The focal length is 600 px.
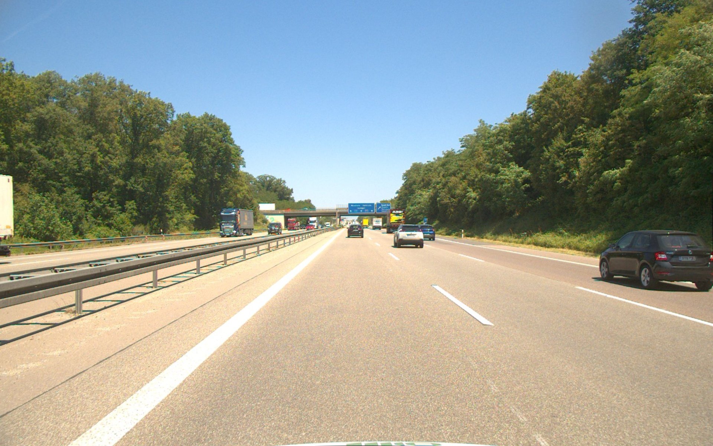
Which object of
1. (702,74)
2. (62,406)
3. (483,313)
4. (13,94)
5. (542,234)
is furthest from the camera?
(13,94)

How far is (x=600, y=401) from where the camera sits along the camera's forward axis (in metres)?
5.28

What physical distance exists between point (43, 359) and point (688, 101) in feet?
112

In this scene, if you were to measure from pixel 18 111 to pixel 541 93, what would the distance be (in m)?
62.7

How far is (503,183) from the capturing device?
6776 centimetres

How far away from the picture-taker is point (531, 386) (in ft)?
18.9

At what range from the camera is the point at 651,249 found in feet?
50.7

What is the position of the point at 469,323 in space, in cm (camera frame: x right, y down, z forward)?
(168, 156, 940)

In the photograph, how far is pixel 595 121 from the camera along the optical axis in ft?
156

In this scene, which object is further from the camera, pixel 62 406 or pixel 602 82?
pixel 602 82

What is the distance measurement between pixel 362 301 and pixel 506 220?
5813 cm

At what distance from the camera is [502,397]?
5.29 m

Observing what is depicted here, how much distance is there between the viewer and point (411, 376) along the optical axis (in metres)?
6.04

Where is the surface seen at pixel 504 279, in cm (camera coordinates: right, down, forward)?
(404, 164, 1709)

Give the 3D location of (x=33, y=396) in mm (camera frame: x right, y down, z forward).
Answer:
(-2874, 1476, 5241)

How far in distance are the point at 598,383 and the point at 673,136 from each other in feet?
102

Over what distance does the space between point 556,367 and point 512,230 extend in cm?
5541

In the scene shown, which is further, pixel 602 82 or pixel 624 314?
pixel 602 82

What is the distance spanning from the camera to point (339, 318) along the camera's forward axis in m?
9.67

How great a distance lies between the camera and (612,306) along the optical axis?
1163 cm

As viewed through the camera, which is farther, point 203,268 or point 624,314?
point 203,268

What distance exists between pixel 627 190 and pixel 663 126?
195 inches

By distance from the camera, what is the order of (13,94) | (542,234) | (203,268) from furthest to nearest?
(13,94)
(542,234)
(203,268)
